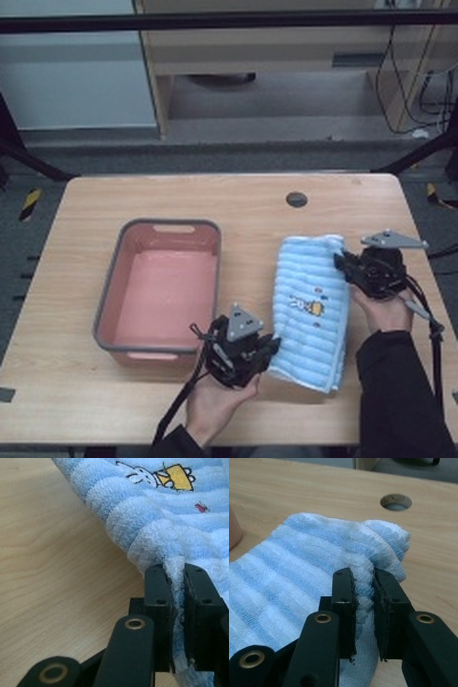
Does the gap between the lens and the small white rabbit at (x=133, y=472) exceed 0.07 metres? yes
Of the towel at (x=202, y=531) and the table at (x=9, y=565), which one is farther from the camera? table
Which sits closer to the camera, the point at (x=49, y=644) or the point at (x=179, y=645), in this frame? point at (x=179, y=645)
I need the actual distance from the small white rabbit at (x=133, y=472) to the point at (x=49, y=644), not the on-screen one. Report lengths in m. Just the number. 0.126
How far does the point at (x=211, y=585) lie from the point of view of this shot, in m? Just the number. 0.086
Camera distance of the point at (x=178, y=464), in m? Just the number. 0.173
